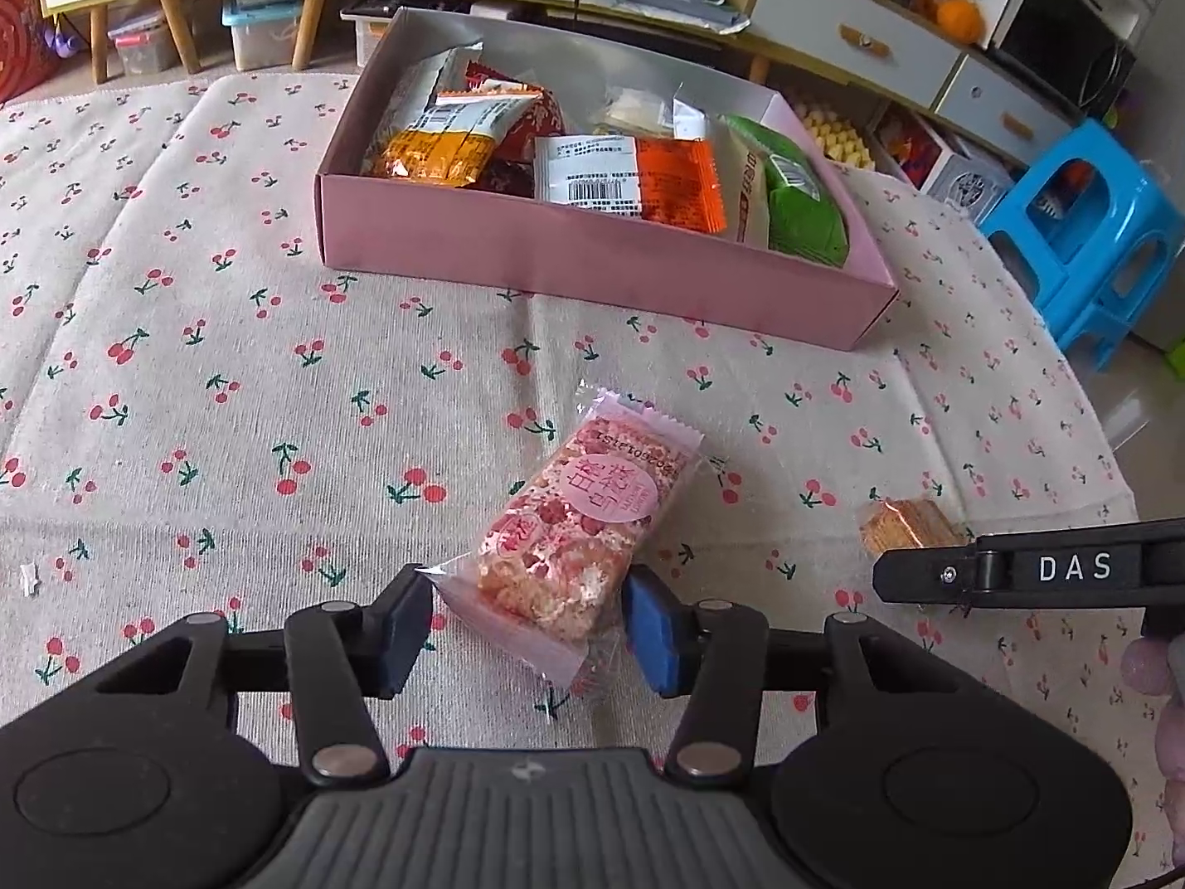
(1) Select right or left: where is the cherry-print cloth at (132, 413) relative to the green packet in the photo?
a. left
b. right
Solution: a. left
(2) Ignoring horizontal offset, is the pink box at (376, 225) down or up from the pink snack bar in the frame?
a. down
b. up
Solution: b. up
(3) When the green packet is moved over to the pink snack bar, does it end up farther from the camera or closer to it?
a. closer
b. farther
Solution: a. closer
(4) Is the pink snack bar too wide to be grasped by fingers that can open only to 7.9 cm?
a. No
b. Yes
Solution: a. No
(5) With the wrist camera held in place, toward which side should the pink box at (376, 225) be moved to centre it horizontally in the image?
a. left
b. right
Solution: b. right
(6) Relative to the green packet, is the pink snack bar up or down in the image?
a. down
b. up
Solution: a. down
(7) The cherry-print cloth at (132, 413) needs to end up where the pink snack bar at (560, 547) is; how far left/right, up/down and forward/back should it go by the camera's axes?
a. left: 14 cm, then up: 3 cm, then back: 3 cm
b. right: 14 cm, then up: 3 cm, then back: 3 cm
c. right: 14 cm, then down: 3 cm, then back: 3 cm
d. left: 14 cm, then down: 3 cm, then back: 3 cm
Solution: c. right: 14 cm, then down: 3 cm, then back: 3 cm
